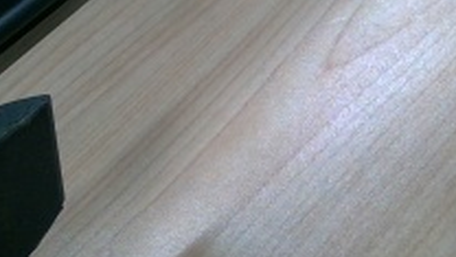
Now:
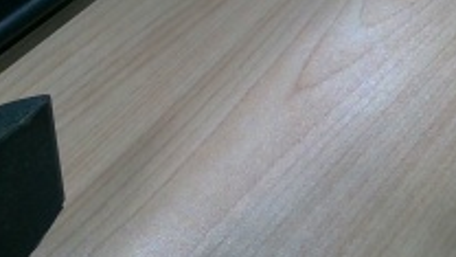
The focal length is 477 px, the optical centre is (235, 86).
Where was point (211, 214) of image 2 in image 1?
[235, 200]
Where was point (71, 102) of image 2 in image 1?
[94, 81]
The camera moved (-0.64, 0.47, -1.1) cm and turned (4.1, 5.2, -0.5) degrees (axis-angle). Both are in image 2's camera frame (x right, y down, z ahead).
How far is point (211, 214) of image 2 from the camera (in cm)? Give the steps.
Same point in image 1: (235, 200)
Lens distortion: small
Corrected for the turn = (235, 200) rotated by (-4.1, -5.2, 0.5) degrees = (190, 237)
Shift in y = 237 − 214 = 23 px
Pixels from centre = 237 − 86 = 151 px
Depth = (focal length × move down − pixels from centre × move ahead) / shift = (477 × 0.47 − 151 × (-1.1)) / 23 = (224.19 − (-166.1)) / 23 = 390.29 / 23 = 17.0 cm
